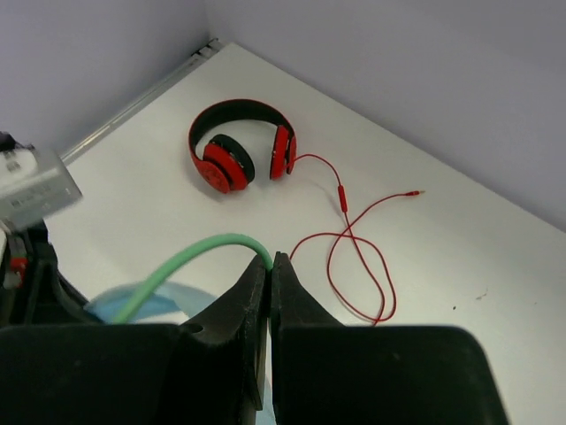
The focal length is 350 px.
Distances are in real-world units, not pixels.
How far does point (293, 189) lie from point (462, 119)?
11.35 inches

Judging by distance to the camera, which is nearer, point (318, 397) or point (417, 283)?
point (318, 397)

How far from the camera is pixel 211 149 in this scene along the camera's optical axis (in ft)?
1.648

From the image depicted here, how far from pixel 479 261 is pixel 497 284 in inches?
1.58

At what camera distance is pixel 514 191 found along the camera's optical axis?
58.0cm

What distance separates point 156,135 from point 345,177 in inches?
13.20

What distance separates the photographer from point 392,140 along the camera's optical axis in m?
0.632

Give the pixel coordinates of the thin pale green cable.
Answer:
(190,258)

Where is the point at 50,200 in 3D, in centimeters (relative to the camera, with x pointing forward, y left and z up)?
(19.0, 12.8, 0.8)

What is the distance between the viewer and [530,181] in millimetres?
551

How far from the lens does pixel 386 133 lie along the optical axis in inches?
25.15

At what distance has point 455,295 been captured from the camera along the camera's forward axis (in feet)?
1.656

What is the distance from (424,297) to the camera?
50.1cm

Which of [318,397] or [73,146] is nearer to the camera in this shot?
[318,397]

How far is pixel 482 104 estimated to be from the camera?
51.0 cm

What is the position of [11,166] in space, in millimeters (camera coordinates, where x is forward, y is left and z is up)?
(182, 143, 26)

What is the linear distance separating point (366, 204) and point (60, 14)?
1.753 feet

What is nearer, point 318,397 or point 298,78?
point 318,397
